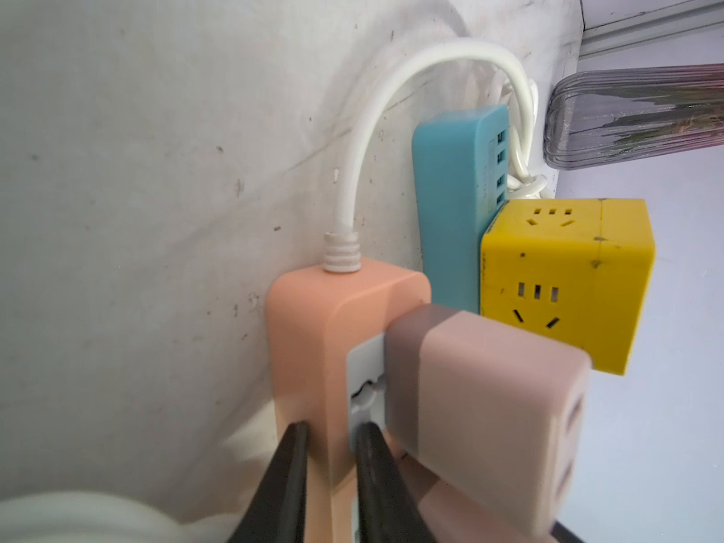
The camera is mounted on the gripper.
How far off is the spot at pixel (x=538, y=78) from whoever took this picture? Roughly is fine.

roughly 33 centimeters

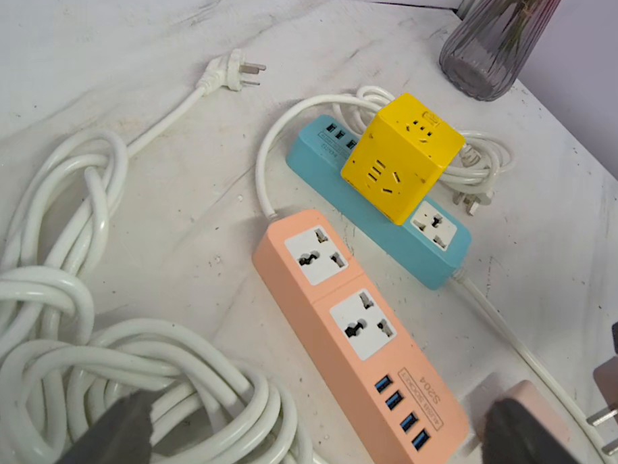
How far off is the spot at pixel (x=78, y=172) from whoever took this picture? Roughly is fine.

roughly 29 centimeters

